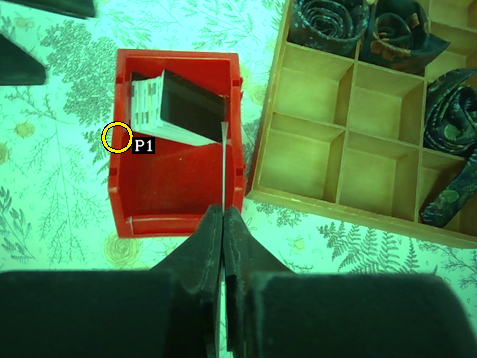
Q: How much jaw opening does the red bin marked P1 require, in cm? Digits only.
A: 11.8
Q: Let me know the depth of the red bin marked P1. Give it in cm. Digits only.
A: 30.7
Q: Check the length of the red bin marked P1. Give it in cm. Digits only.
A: 18.2
